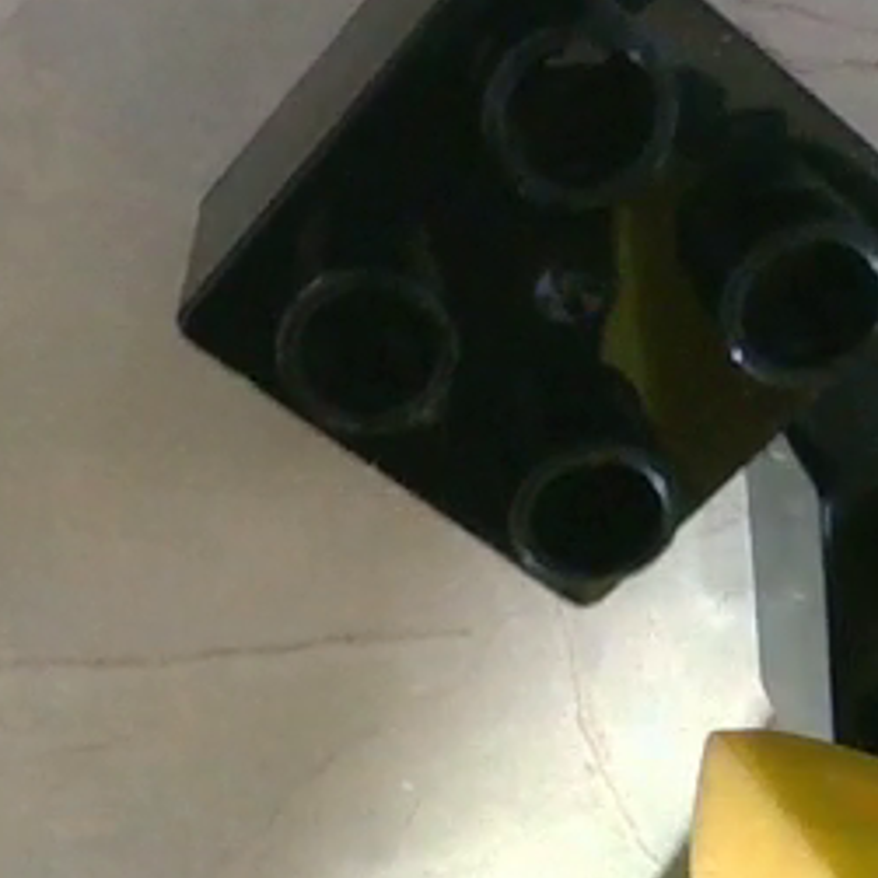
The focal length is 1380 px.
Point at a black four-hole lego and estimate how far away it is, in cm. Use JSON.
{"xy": [543, 246], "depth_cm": 7.5}
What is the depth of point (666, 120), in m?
0.069
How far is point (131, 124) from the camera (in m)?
0.090
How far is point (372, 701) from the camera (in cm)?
11.0
